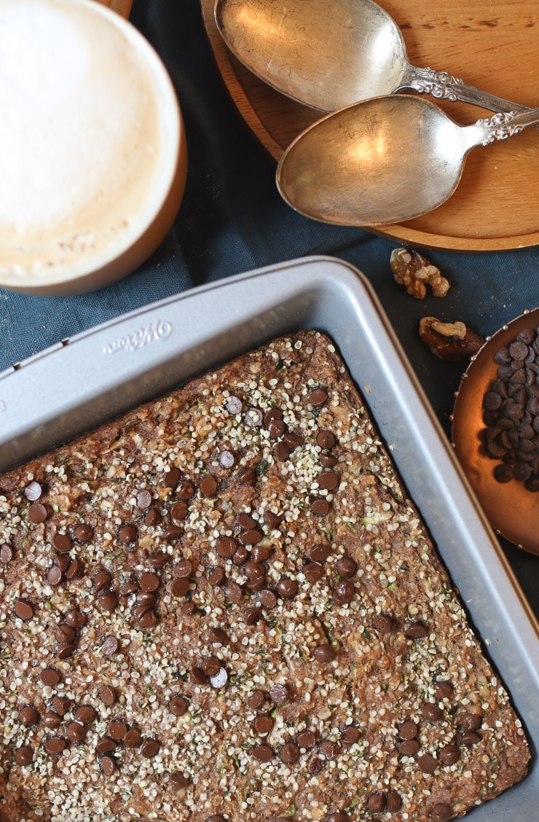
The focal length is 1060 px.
### What's the camera's distance to the walnut piece near (x=449, y=339)? Give it in cm. Leave out the unit.
45.7

### Could you tell me the width of the walnut piece near (x=449, y=339)? Give it in cm. Leave out the unit.
1.7

### Actual length of the walnut piece near (x=449, y=339), please. Give it in cm. Leave out the unit.
2.7

